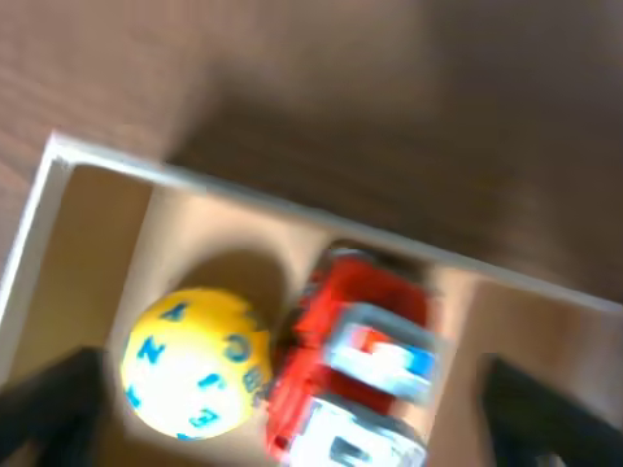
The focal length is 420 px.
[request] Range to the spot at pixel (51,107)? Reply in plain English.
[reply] In camera coordinates, the spot at pixel (51,107) has a depth of 226 mm.
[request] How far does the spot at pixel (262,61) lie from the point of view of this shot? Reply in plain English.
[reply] From where the picture was taken, the spot at pixel (262,61) is about 233 mm away.
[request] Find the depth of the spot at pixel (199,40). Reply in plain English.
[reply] The camera sees the spot at pixel (199,40) at a depth of 231 mm.
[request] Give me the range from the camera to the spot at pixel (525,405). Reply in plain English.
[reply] The estimated depth of the spot at pixel (525,405) from the camera is 85 mm.
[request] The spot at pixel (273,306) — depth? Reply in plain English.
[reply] From the viewpoint of this photo, the spot at pixel (273,306) is 233 mm away.
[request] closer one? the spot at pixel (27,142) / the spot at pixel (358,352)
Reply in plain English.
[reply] Of the spot at pixel (27,142) and the spot at pixel (358,352), the one in front from the camera's view is the spot at pixel (358,352).
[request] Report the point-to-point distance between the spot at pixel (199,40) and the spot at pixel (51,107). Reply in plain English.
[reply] The direct distance between the spot at pixel (199,40) and the spot at pixel (51,107) works out to 91 mm.
